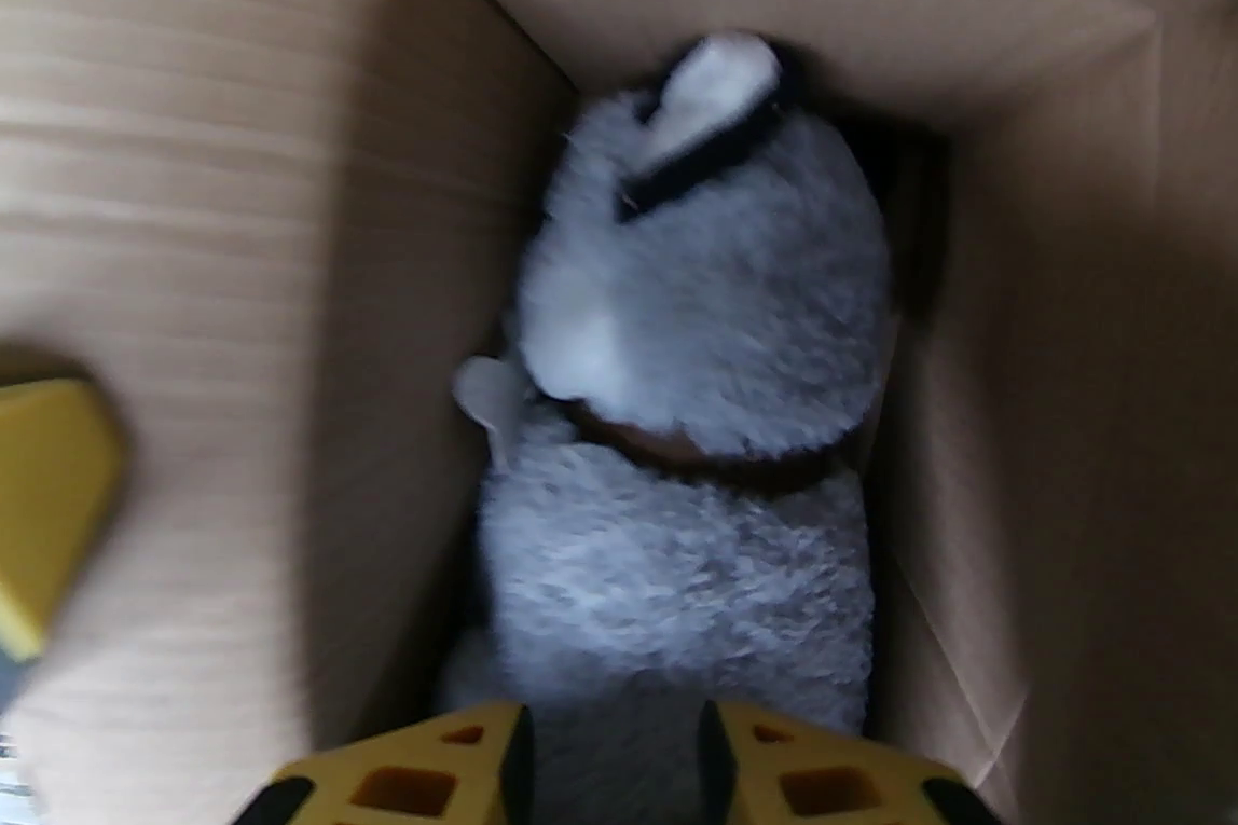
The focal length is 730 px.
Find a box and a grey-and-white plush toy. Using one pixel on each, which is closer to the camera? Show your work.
Box: pixel (289, 95), depth ≈ 9.7 cm
Grey-and-white plush toy: pixel (702, 287), depth ≈ 15.1 cm
Compare the depths: 9.7 < 15.1
Answer: box
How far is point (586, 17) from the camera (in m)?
0.142
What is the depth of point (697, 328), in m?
0.152
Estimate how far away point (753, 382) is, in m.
0.151
